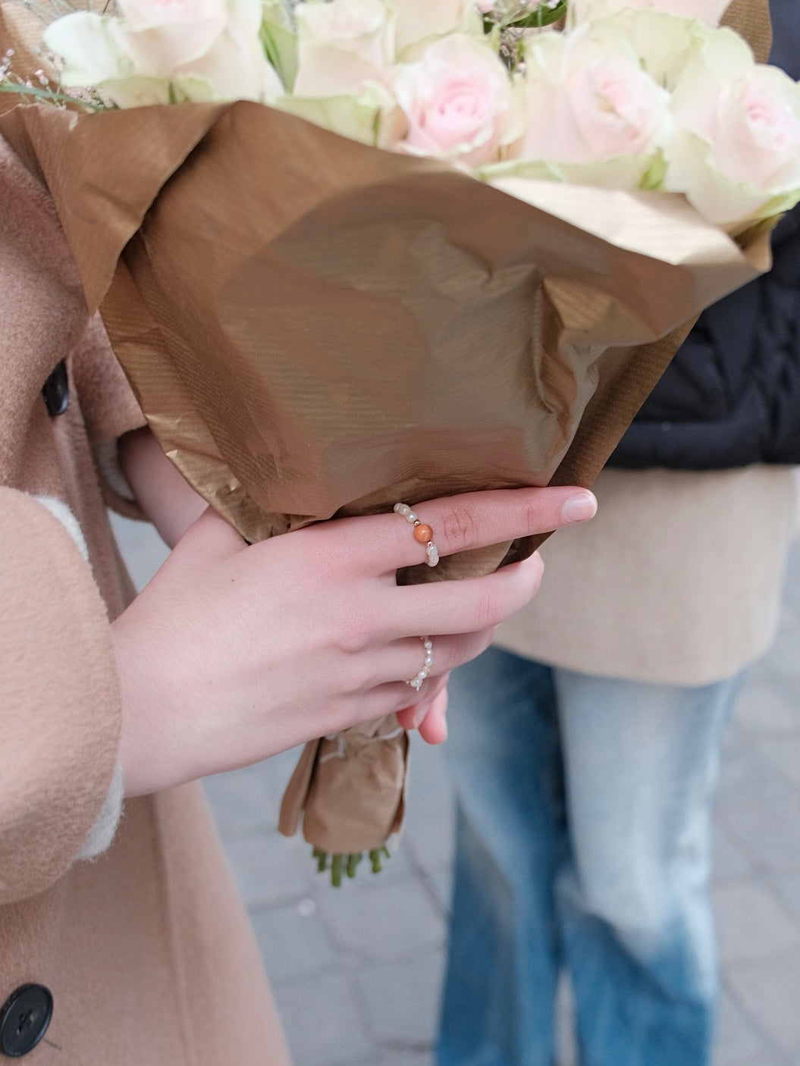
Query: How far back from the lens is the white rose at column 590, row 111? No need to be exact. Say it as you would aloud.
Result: Fifty-five centimetres.
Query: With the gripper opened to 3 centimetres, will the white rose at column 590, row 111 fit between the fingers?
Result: No.
